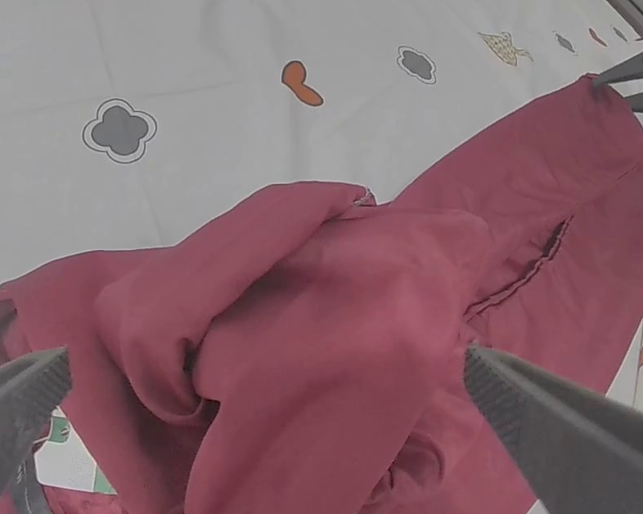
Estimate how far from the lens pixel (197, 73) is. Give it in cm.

Roughly 28.2 centimeters.

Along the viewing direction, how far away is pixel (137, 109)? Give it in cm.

Roughly 25.3 centimeters.

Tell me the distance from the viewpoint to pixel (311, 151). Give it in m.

Roughly 0.293 meters.

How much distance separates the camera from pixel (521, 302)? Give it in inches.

Roughly 11.6 inches.

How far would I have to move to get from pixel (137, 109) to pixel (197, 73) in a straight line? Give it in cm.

Roughly 5.7 centimeters.

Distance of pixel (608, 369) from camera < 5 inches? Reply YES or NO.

NO.

